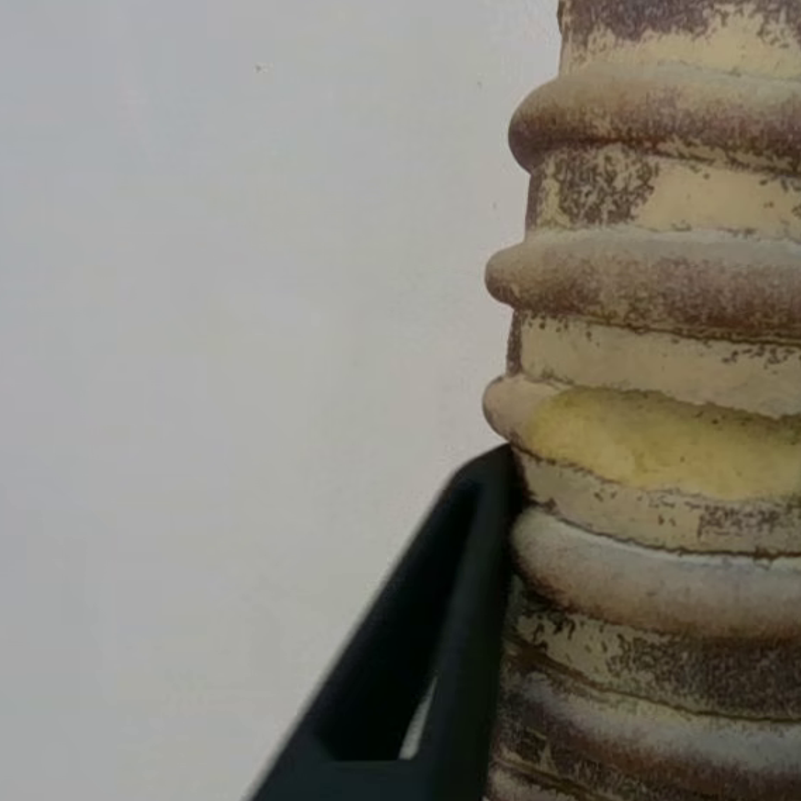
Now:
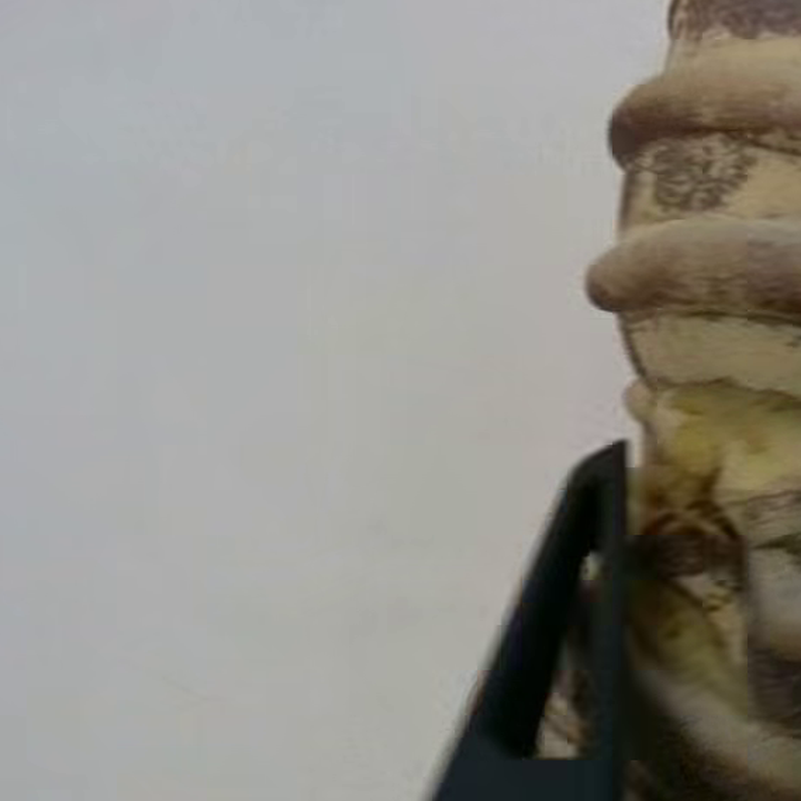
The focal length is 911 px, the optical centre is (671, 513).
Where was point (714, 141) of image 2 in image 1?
moved
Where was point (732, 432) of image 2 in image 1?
moved
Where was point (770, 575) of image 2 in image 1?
moved
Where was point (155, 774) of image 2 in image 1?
out of view
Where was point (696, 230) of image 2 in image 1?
moved
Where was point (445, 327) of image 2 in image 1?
out of view
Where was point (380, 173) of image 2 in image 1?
out of view
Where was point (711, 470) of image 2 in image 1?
moved
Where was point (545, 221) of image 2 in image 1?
out of view
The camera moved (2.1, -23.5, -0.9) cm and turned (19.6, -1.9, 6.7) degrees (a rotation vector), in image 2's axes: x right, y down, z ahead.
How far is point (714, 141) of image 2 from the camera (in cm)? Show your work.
In image 1: it moved, so can't triangulate
Depth by eye ≈ 9.2 cm
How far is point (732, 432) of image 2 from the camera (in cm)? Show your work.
In image 1: it moved, so can't triangulate
Depth by eye ≈ 9.5 cm
